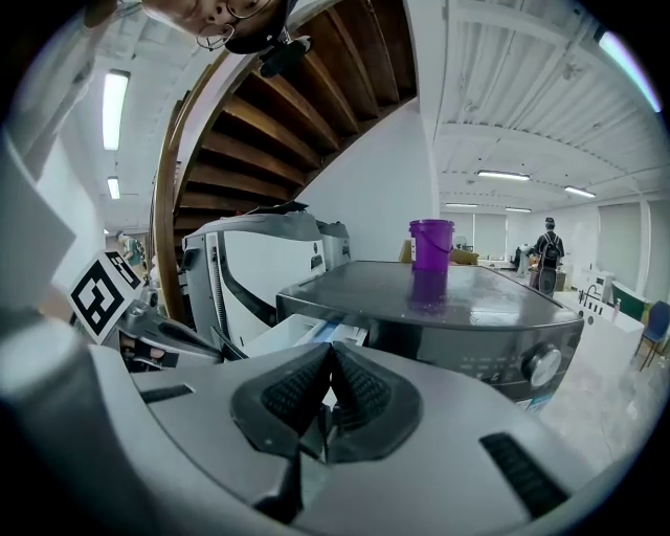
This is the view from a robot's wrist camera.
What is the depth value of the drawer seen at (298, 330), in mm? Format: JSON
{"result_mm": 292}
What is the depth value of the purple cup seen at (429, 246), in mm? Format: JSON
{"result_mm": 490}
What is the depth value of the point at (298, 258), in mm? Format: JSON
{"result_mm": 599}
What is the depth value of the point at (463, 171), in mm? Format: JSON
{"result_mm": 2733}
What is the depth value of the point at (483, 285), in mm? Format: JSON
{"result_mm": 320}
